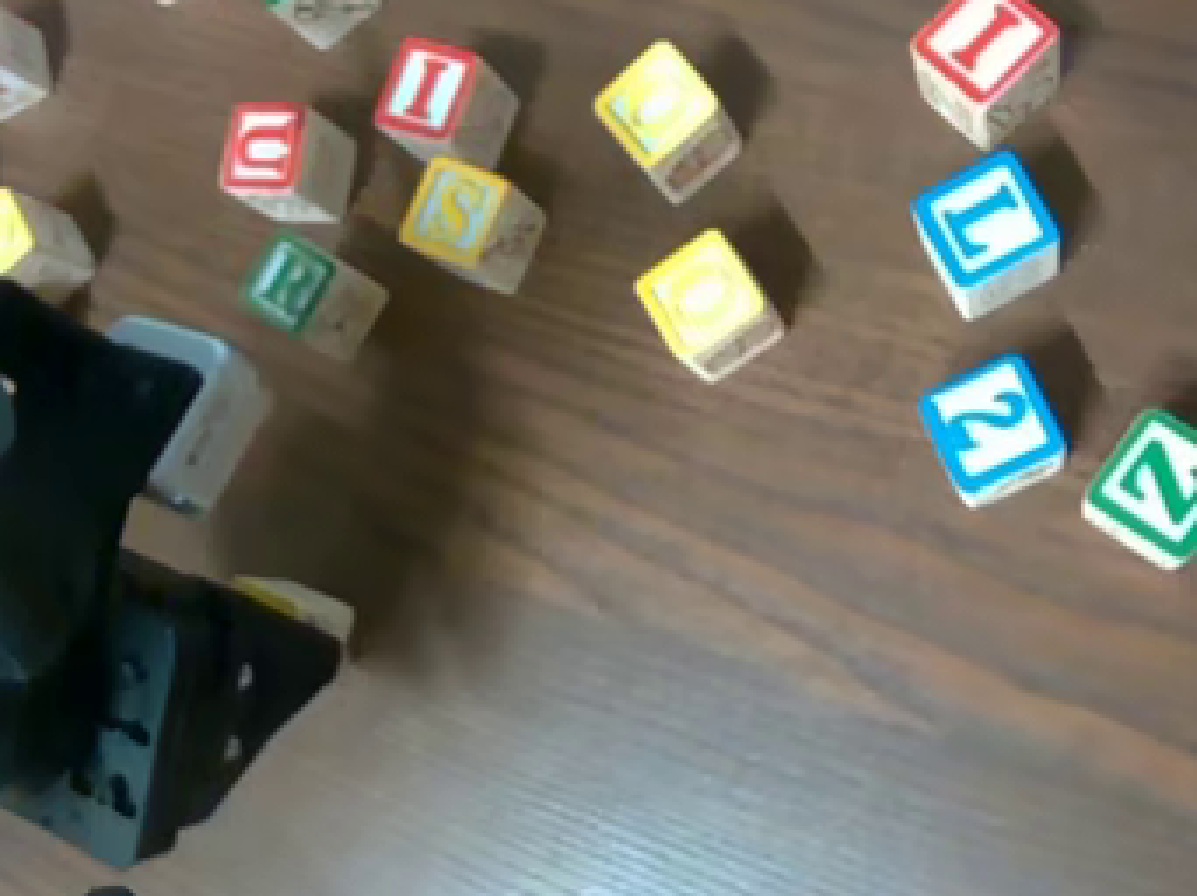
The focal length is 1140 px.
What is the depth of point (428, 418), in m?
0.383
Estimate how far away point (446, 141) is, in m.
0.359
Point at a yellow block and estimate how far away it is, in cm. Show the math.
Location: (656, 103)
Edges: (617, 139), (693, 71)
Apparent span = sqrt((693 - 617)^2 + (139 - 71)^2) = 102 px
True span: about 3.0 cm
Depth = focal length * true span / apparent span = 1140 * 3.0 / 102 = 33.5 cm
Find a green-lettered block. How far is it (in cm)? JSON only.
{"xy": [1170, 481], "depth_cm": 28.4}
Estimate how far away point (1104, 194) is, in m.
0.325
